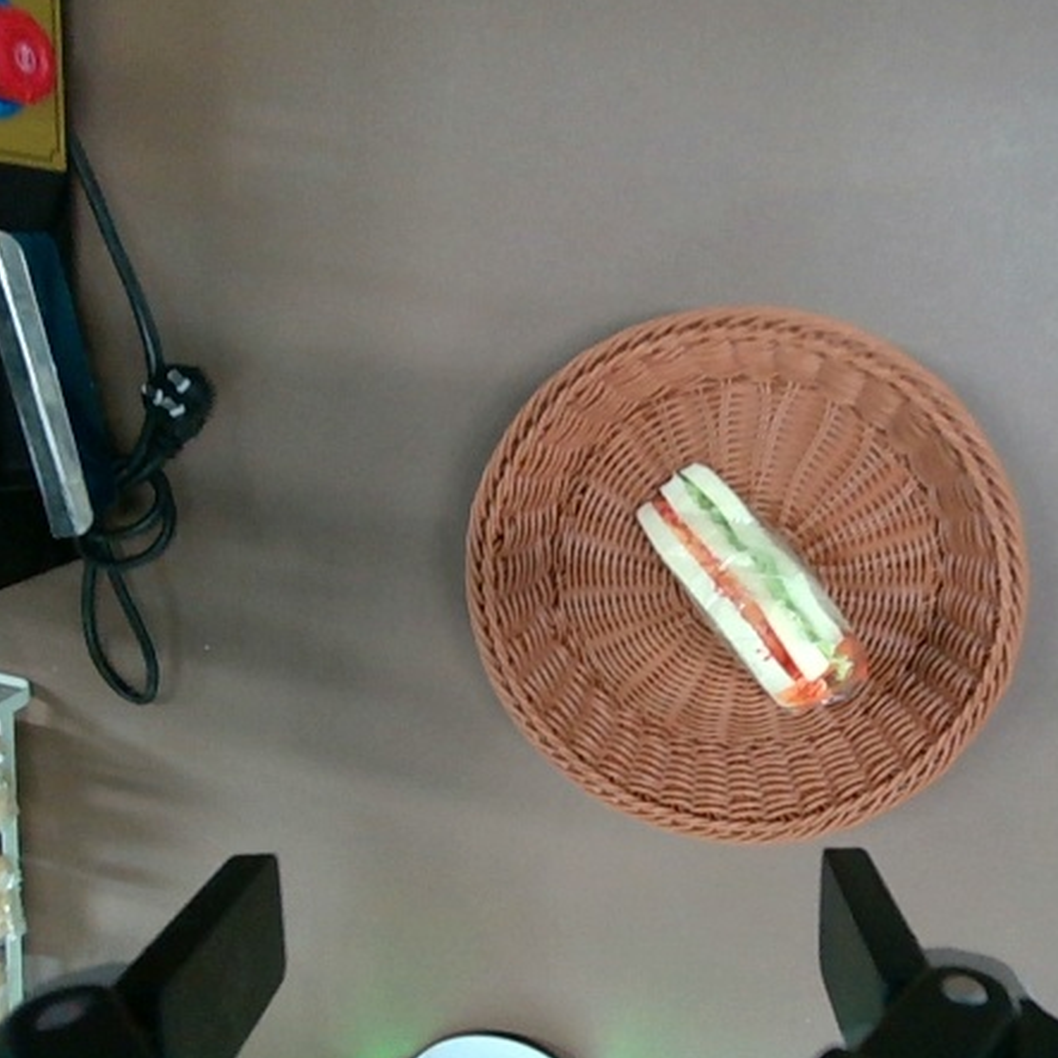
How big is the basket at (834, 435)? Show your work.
Actual span ≈ 29.1 cm
Edges: (469, 575), (1025, 575)
Span in pixels = 1025 - 469 = 556 px
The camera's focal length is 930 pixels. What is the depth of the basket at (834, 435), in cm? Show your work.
Distance from the camera = focal length * actual span / span in pixels = 930 * 29.1 / 556 = 48.7 cm
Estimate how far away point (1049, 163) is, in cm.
46.0
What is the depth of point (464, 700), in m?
0.589
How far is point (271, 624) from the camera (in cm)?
59.1
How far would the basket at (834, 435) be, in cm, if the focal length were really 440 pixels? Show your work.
Distance from the camera = focal length * actual span / span in pixels = 440 * 29.1 / 556 = 23.0 cm
